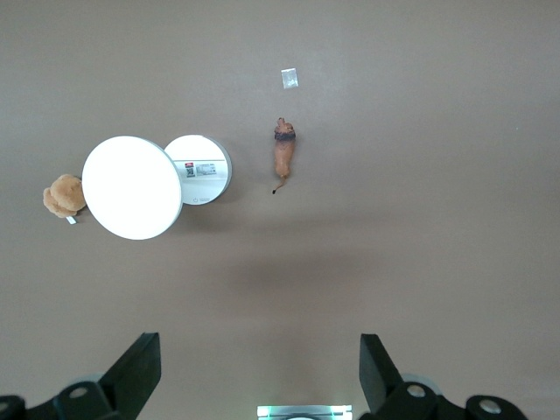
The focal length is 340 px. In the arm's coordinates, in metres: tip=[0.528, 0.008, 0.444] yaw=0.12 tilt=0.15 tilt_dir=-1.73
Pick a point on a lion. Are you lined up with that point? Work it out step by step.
Lion: at (283, 157)
Where the gripper would land: (287, 189)
Offset right in the picture ~ -0.005 m
Offset up in the picture ~ 0.060 m
Picture right, in the arm's axes = (cos(yaw), sin(yaw)) = (cos(0.12), sin(0.12)) = (0.993, 0.120)
Picture up, in the arm's axes = (-sin(yaw), cos(yaw)) = (-0.120, 0.993)
Move = offset right * picture right + offset up * picture up = -0.005 * (0.993, 0.120) + 0.060 * (-0.120, 0.993) = (-0.012, 0.059) m
New position = tip + move = (0.528, 0.008) + (-0.012, 0.059) = (0.516, 0.067) m
Distance to move = sqrt((-0.012)**2 + 0.059**2) = 0.060 m
Lined up (within 0.02 m)? 0.060 >= 0.02, so no
